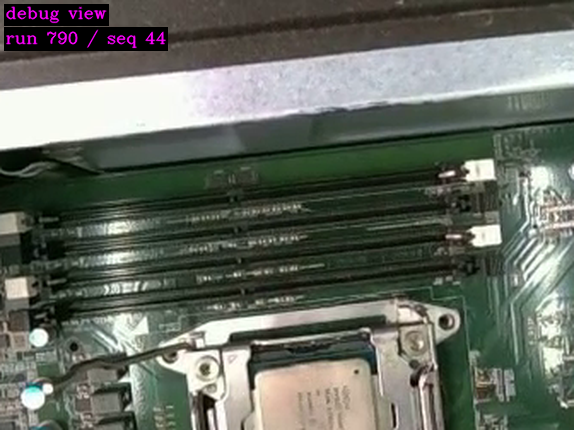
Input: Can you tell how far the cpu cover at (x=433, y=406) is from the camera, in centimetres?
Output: approx. 22.2 cm
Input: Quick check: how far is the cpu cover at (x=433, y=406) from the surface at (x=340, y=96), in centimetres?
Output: approx. 16.8 cm
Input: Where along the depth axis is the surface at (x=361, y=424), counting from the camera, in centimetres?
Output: approx. 22.1 cm
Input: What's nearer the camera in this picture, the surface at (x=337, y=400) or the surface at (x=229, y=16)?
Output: the surface at (x=229, y=16)
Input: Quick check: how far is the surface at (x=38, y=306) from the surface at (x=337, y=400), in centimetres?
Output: approx. 10.1 cm
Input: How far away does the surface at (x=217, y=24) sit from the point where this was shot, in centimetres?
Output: approx. 7.8 cm
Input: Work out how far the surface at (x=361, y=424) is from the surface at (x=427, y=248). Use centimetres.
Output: approx. 6.3 cm
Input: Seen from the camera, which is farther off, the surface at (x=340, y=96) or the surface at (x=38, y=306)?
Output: the surface at (x=38, y=306)
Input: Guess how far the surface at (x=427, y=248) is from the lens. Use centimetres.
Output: approx. 22.6 cm
